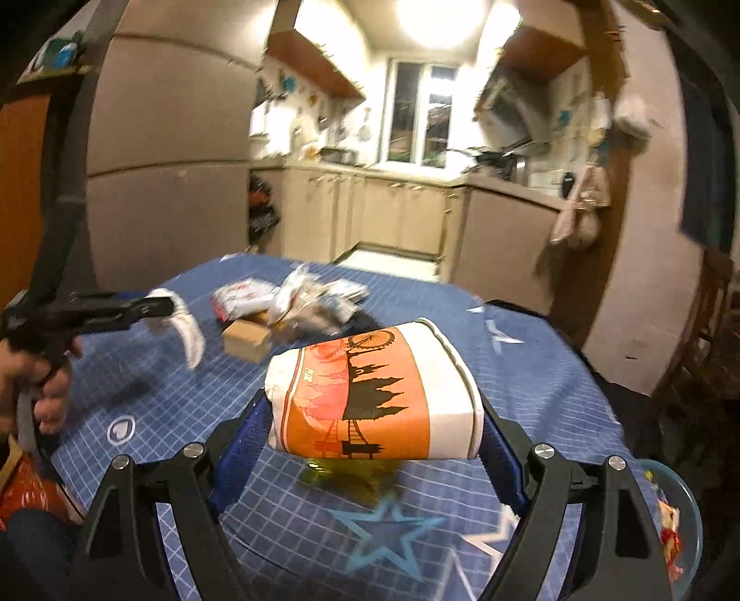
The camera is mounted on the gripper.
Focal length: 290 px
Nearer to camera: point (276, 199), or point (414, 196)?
The nearer one is point (276, 199).
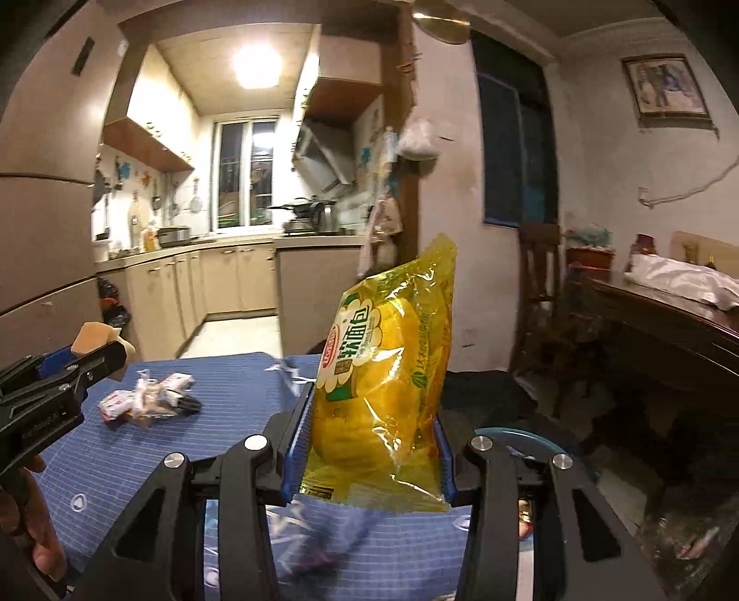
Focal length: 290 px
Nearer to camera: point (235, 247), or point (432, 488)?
The nearer one is point (432, 488).
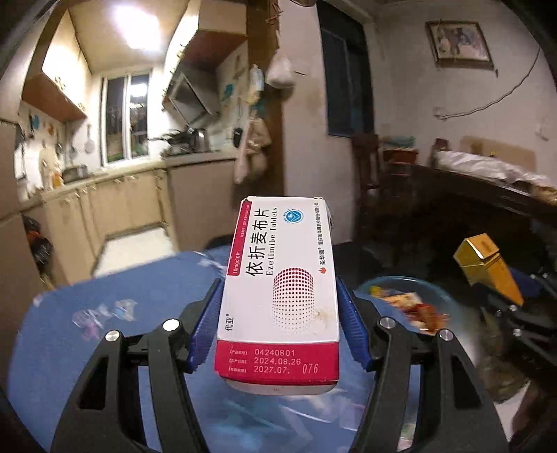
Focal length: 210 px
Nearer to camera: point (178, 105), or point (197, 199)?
The nearer one is point (197, 199).
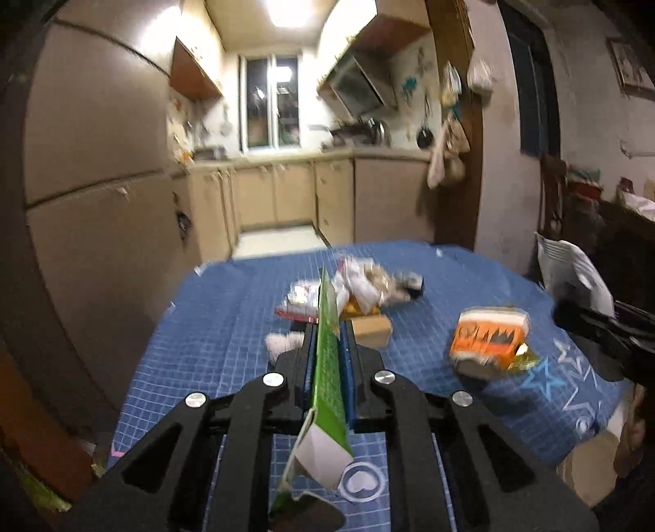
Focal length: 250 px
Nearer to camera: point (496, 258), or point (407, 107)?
The nearer one is point (496, 258).
